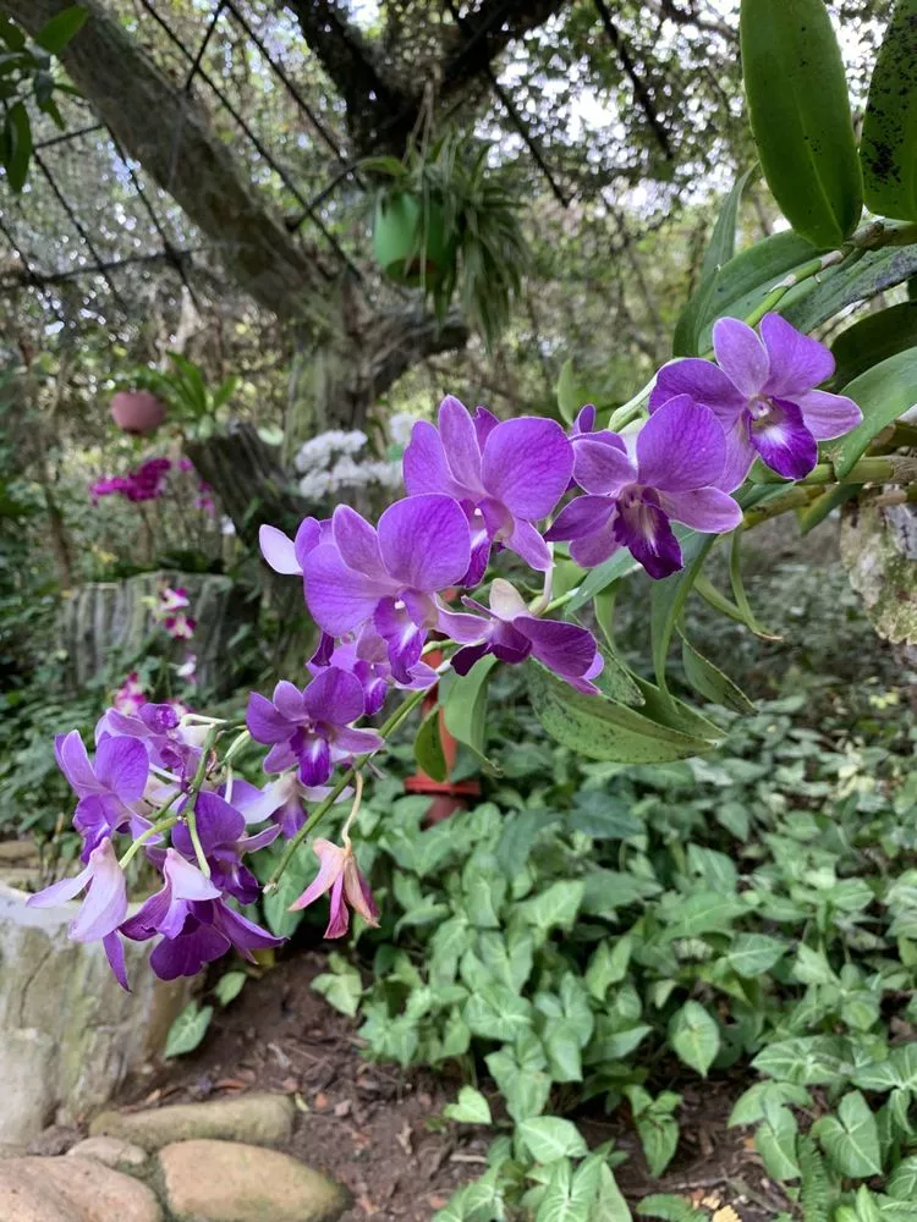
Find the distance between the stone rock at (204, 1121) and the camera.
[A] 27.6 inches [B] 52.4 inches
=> [B]
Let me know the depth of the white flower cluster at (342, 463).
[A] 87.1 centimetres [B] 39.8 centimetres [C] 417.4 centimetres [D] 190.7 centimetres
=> [D]
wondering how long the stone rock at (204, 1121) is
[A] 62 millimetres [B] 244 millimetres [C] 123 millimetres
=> [B]
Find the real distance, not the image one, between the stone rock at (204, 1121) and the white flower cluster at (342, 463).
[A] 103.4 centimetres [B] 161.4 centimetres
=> [A]
